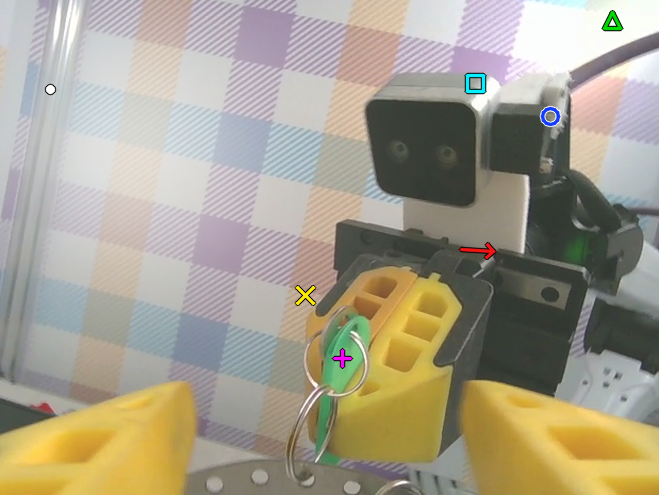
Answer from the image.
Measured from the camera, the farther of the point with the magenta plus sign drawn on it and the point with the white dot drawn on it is the point with the white dot drawn on it.
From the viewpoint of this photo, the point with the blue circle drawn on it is 0.131 m away.
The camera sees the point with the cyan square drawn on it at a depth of 0.134 m.
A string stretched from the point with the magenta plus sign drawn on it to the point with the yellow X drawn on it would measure 0.594 m.
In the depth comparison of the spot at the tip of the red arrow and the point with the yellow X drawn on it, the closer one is the spot at the tip of the red arrow.
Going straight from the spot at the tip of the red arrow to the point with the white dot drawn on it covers 0.791 m.
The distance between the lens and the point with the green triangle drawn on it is 0.641 m.
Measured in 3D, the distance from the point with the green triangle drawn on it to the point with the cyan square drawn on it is 0.703 m.
